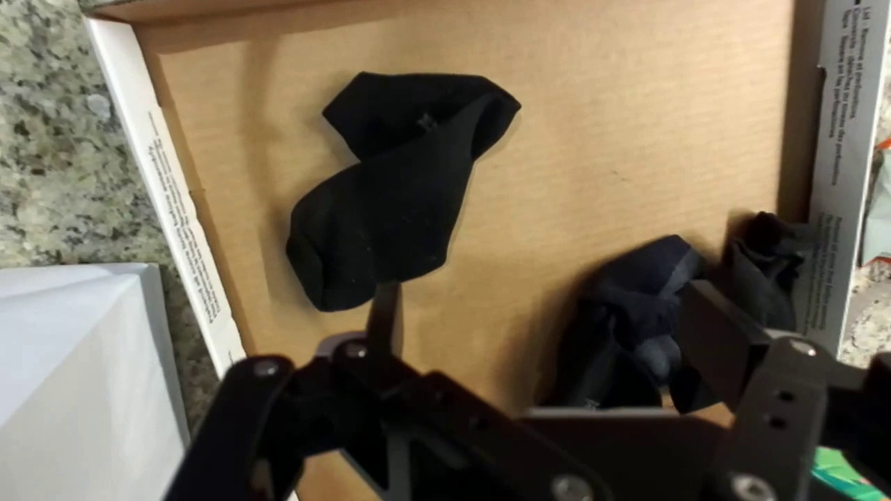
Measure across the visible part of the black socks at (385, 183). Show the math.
Real size: about 14.3 cm
Endpoints: (323, 311), (439, 74)
Apparent size = sqrt((439 - 323)^2 + (311 - 74)^2) = 264 px
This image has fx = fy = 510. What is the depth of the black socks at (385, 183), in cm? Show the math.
Depth = focal length * real size / apparent size = 510 * 14.3 / 264 = 27.6 cm
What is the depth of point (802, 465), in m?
0.07
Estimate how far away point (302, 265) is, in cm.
28.0
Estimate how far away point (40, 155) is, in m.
0.24
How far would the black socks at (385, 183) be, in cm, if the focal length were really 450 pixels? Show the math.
Depth = focal length * real size / apparent size = 450 * 14.3 / 264 = 24.4 cm
